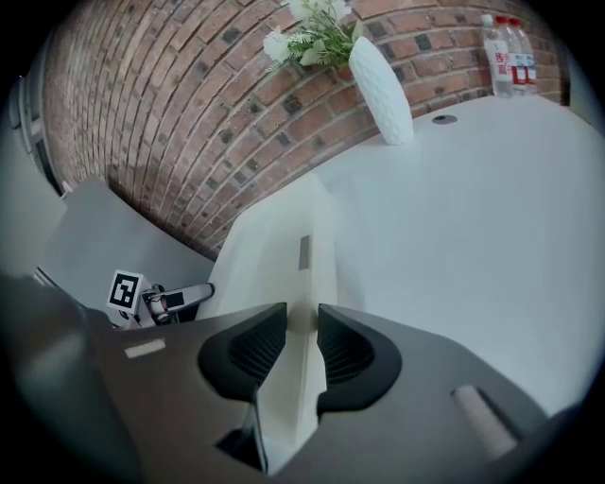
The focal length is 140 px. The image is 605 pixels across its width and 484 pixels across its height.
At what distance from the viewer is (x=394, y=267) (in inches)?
5.31

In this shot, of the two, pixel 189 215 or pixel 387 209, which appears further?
pixel 189 215

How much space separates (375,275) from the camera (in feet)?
0.471

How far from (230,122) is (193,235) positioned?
0.645 meters

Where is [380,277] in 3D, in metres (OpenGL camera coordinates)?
(0.084, -0.043, -0.139)

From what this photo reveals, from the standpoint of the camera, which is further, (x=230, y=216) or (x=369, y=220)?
(x=230, y=216)

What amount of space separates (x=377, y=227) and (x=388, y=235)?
21 mm

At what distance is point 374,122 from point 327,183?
209 mm

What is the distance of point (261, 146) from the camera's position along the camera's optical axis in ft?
1.129

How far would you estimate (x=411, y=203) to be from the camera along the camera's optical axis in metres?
0.158

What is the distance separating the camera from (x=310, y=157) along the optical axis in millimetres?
365

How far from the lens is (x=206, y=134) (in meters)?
0.304

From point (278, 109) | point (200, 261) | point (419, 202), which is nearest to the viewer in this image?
point (419, 202)

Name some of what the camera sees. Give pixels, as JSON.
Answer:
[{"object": "small grey label", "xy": [304, 252]}, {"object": "vase", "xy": [378, 90]}, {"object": "table", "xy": [473, 236]}, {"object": "board", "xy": [284, 246]}]

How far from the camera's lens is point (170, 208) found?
0.524 meters

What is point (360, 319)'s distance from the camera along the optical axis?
79mm

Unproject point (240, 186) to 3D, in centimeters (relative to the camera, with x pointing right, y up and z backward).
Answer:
(-20.8, 17.3, -44.5)

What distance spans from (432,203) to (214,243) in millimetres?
878
